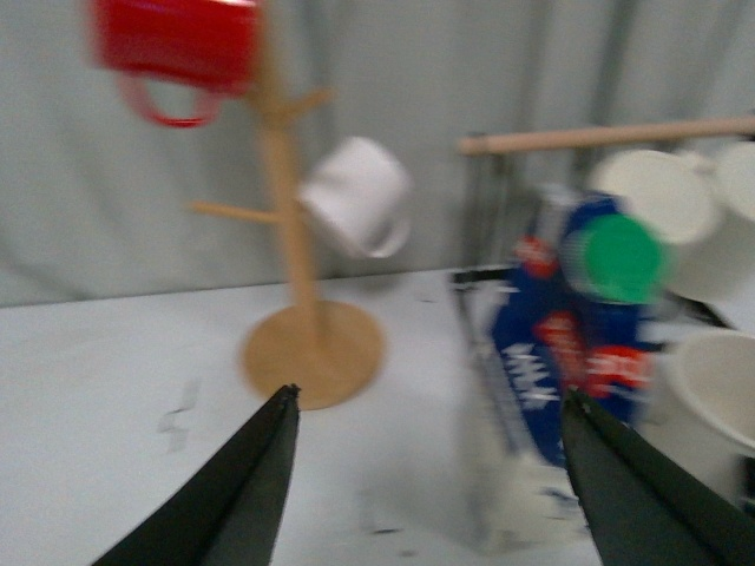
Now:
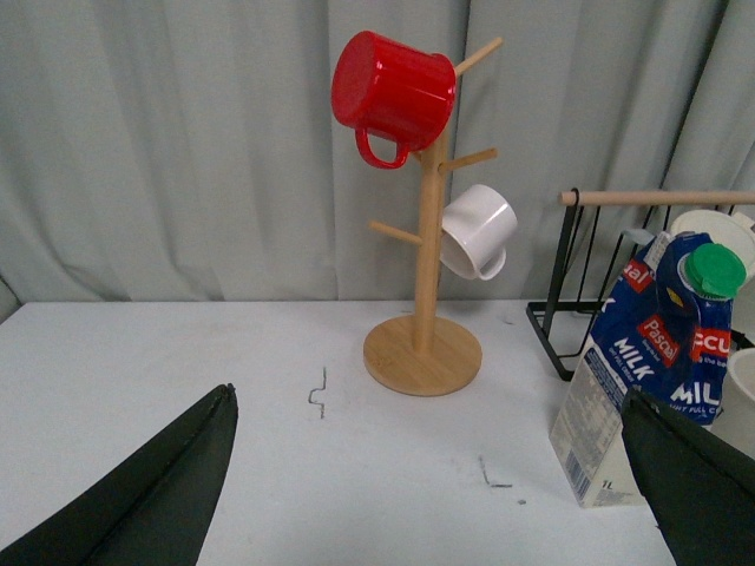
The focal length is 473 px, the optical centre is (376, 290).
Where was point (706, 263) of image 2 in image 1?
[610, 248]
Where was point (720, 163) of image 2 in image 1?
[667, 85]
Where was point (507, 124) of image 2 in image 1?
[386, 52]
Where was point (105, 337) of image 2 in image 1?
out of view
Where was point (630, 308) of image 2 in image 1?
[526, 303]
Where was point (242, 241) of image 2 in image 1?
[83, 229]
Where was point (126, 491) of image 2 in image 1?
on the gripper
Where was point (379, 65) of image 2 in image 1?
out of view
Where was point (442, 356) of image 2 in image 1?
[335, 355]
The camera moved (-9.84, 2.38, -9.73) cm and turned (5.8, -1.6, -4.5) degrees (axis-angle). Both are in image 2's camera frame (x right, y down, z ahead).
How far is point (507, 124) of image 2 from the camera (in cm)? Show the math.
Same point in image 1: (386, 52)
Lens distortion: small
Without the rotation = (386, 52) rotated by (-5.8, 1.6, 4.5) degrees = (415, 111)
Disparity in x = 415 - 507 = -92 px
Pixels from centre = 415 - 376 = 39 px
Depth = (focal length * move right - pixels from centre * move ahead) / disparity = (473 * (-9.84) - 39 * (-9.73)) / (-92) = (-4654.32 - (-379.47)) / (-92) = -4274.85 / (-92) = 46.5 cm
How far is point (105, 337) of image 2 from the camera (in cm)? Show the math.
Same point in image 1: out of view, so can't triangulate
Depth ≈ 54.0 cm
